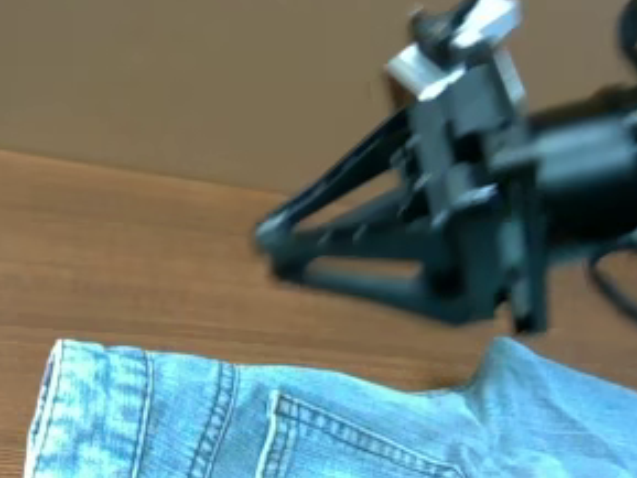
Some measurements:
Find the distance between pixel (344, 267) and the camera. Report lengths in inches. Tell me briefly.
From where the picture was taken, pixel (344, 267) is about 11.0 in away.
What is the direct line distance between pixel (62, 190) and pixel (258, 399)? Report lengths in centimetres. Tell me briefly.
Measured point to point, pixel (62, 190) and pixel (258, 399) are 29.6 cm apart.
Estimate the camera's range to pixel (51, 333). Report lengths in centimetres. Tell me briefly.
Relative to the camera, pixel (51, 333) sits at a depth of 38.1 cm.
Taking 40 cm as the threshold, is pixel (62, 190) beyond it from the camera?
Yep
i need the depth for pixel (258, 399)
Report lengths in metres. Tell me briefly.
In camera coordinates, pixel (258, 399) has a depth of 0.316 m.
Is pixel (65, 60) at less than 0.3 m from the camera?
Nope
